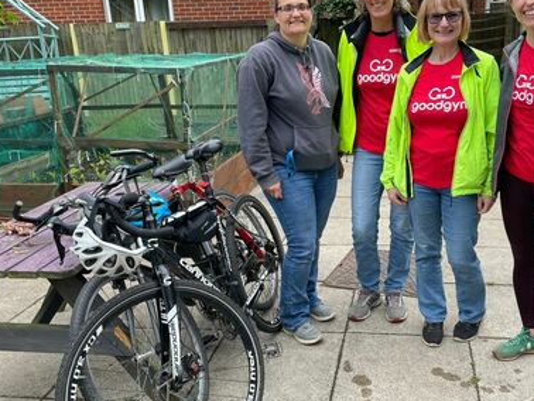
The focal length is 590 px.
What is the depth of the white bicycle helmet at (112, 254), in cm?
218.8
